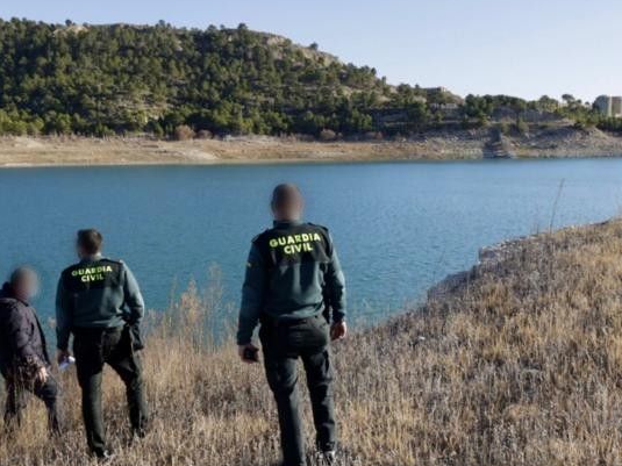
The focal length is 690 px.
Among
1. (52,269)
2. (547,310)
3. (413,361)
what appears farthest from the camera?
(52,269)

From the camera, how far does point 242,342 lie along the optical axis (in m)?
4.54

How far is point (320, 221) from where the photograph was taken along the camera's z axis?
29157mm

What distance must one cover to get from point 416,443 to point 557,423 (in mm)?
1098

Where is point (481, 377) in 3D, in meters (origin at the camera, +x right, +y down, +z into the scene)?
(1.61, 1.38, 6.50)

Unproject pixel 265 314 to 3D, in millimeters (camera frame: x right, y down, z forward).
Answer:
(-300, 540, 4468)

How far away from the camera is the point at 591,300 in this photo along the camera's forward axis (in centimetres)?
907

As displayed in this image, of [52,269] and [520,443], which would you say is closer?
[520,443]

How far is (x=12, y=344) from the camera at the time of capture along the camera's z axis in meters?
5.96

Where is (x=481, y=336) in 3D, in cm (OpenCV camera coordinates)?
(202, 124, 818)

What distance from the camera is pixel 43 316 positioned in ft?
45.1

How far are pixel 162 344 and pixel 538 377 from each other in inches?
212

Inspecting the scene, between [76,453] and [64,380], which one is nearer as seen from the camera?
[76,453]

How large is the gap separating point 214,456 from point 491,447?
1.98m

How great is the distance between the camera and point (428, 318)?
1003 cm

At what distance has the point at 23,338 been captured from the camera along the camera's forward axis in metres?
5.98

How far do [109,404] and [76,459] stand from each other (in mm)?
1928

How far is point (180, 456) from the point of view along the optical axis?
512 cm

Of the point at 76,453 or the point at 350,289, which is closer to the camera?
the point at 76,453

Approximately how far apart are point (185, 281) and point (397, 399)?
12.0m

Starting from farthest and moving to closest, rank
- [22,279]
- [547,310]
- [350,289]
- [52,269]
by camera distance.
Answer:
[52,269] > [350,289] > [547,310] > [22,279]

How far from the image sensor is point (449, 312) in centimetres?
983

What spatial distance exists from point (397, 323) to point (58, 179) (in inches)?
2065
